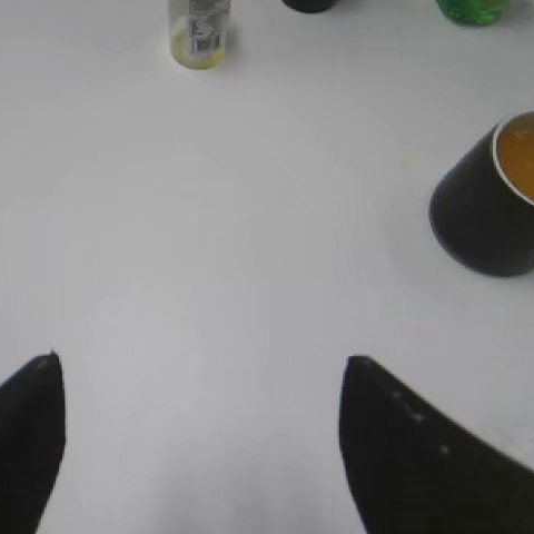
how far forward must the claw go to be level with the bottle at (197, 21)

Looks like 15.2in.

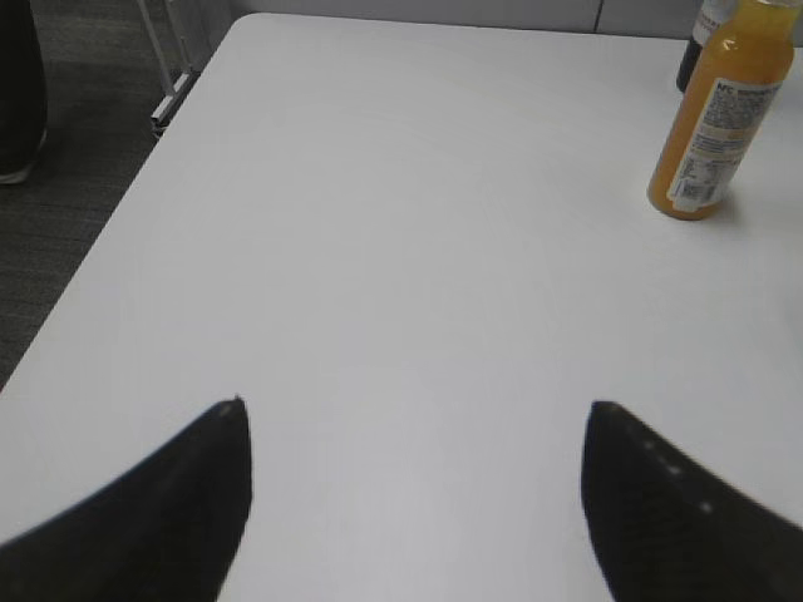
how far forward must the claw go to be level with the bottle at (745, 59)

Looks like 12.2in.

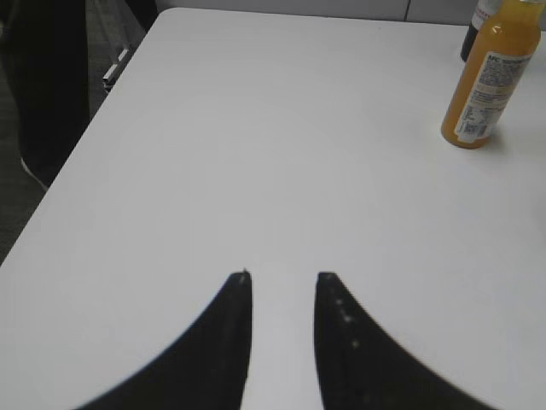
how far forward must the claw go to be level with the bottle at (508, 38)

Looks like 12.2in.

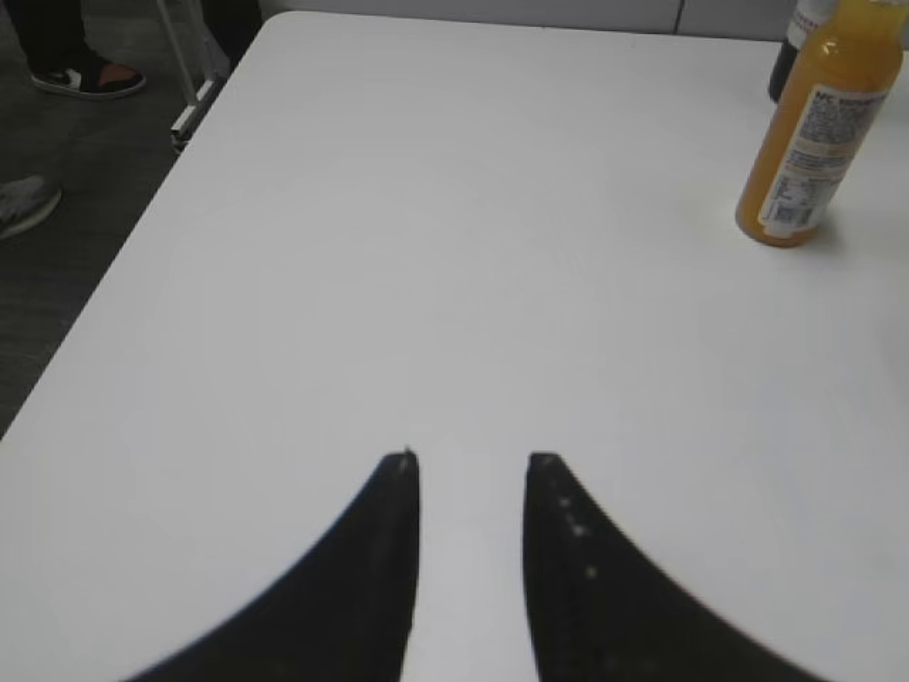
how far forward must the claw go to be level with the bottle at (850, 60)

Looks like 12.1in.

